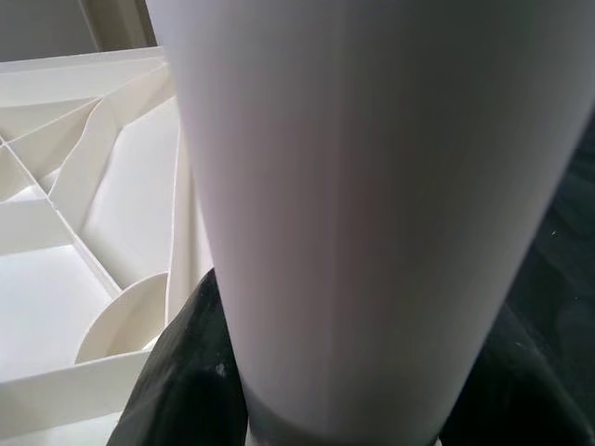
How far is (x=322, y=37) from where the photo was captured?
3.9 cm

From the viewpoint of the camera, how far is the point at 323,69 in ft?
0.132

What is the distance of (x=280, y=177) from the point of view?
47 millimetres

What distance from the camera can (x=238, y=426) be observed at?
6.3 centimetres

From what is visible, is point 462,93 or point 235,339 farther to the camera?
point 235,339

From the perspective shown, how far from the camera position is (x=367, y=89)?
40 millimetres

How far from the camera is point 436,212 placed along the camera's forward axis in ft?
0.152

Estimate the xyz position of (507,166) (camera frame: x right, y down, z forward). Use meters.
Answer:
(0.025, -0.006, 0.045)

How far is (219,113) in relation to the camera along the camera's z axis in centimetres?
4.7

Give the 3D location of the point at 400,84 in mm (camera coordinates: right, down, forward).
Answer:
(11, -14, 39)

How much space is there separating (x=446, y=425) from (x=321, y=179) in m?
0.047

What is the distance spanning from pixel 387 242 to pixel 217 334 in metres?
0.032

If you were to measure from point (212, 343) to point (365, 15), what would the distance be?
0.051 metres

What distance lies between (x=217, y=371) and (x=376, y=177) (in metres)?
0.039

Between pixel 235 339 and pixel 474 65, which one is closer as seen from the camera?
pixel 474 65

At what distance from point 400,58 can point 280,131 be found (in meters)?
0.015

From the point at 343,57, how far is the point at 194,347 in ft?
0.157

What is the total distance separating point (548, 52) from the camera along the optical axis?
39mm

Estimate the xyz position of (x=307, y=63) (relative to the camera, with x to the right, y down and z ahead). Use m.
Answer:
(0.001, -0.016, 0.040)

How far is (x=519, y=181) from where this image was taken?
4.7 centimetres

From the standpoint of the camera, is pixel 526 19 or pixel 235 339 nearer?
pixel 526 19
